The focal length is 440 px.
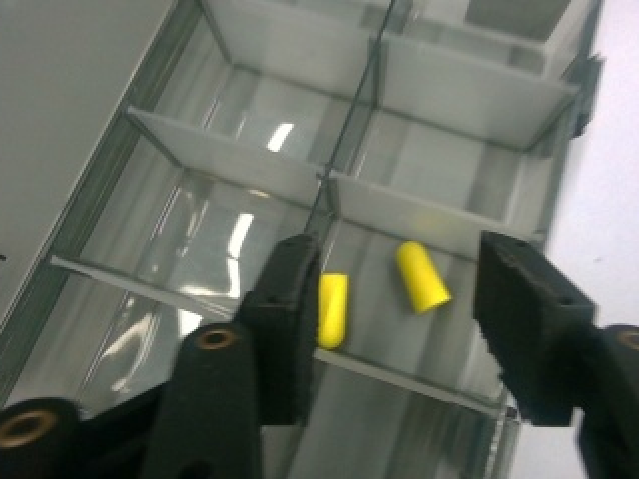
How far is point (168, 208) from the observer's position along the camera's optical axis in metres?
0.171

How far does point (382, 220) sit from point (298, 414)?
0.275 ft

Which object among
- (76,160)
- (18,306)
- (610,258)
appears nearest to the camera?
(18,306)

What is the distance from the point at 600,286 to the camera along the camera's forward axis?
0.495ft

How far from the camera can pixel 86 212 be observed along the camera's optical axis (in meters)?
0.136

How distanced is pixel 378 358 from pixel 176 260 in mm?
82

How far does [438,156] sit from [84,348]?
14.8 centimetres

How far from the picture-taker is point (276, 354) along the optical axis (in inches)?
2.92

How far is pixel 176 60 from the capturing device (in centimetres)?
15.5

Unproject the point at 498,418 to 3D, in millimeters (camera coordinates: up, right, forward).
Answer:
(-46, 46, 106)

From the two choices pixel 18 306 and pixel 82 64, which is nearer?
pixel 18 306

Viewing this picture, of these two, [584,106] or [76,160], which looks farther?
[76,160]

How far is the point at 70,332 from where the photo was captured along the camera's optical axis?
6.45 inches

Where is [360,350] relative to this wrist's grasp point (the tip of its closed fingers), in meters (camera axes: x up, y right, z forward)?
(-0.032, -0.006, 0.041)

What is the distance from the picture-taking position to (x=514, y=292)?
0.080 meters

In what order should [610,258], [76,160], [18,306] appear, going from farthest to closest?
[76,160] → [610,258] → [18,306]

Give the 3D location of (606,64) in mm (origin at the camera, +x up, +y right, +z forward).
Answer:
(74, 121, 171)

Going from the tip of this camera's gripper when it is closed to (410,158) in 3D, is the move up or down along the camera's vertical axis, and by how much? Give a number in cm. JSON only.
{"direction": "up", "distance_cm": 3.9}

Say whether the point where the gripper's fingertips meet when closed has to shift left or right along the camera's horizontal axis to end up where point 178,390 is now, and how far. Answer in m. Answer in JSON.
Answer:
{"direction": "left", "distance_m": 0.039}

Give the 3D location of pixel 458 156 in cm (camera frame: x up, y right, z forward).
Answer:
(3.3, 5.5, 16.6)

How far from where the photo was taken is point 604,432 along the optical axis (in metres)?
0.060

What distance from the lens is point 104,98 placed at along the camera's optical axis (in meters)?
0.181

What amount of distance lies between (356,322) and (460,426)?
5.0 cm

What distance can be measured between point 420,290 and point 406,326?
18 millimetres

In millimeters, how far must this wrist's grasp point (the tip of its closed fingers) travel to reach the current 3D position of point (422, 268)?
36

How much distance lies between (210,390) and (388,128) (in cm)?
13.6

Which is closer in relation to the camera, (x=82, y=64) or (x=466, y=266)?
(x=466, y=266)
